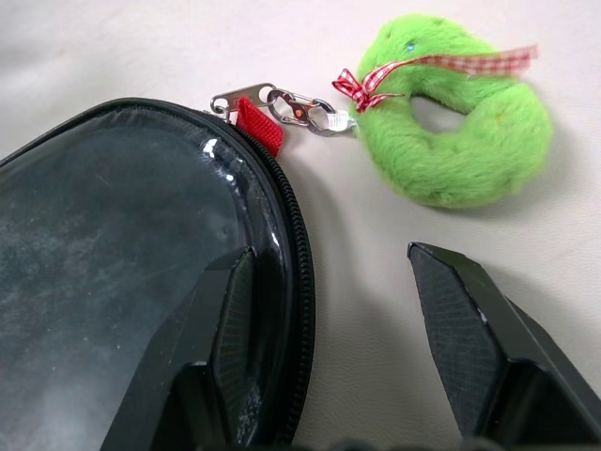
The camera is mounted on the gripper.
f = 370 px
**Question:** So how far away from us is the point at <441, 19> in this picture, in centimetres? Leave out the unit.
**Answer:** 12.2

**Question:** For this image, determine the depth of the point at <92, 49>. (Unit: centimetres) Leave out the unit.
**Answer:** 22.4

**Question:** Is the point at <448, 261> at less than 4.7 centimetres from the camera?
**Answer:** no

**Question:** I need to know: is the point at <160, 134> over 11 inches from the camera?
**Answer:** no

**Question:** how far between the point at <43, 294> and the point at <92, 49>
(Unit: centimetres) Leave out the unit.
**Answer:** 17.1

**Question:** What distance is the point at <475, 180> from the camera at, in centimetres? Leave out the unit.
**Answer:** 9.5

